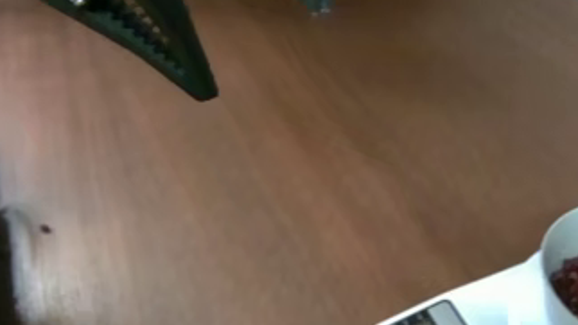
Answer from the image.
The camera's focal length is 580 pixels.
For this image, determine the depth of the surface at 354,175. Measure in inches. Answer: 21.0
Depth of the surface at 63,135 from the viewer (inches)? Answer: 24.9
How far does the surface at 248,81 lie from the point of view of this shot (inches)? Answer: 26.6
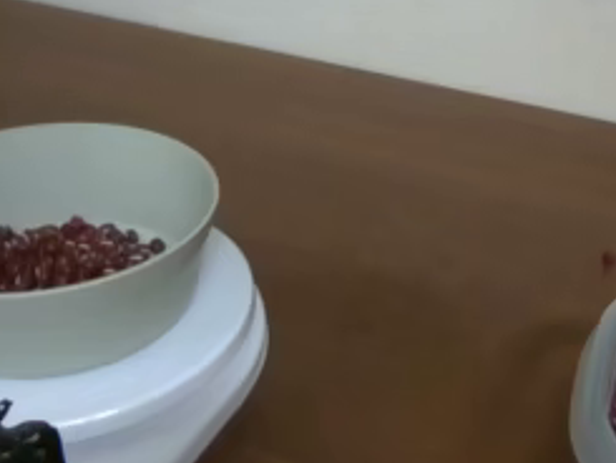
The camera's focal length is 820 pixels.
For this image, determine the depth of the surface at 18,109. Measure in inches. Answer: 23.0
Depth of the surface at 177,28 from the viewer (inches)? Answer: 28.4
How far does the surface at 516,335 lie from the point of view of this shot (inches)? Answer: 15.3
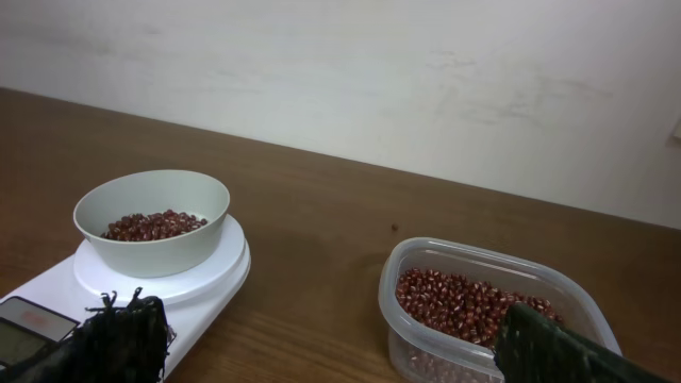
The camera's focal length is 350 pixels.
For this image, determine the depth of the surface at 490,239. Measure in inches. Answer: 18.2
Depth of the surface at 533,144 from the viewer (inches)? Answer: 21.9
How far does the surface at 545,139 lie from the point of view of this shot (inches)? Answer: 21.6
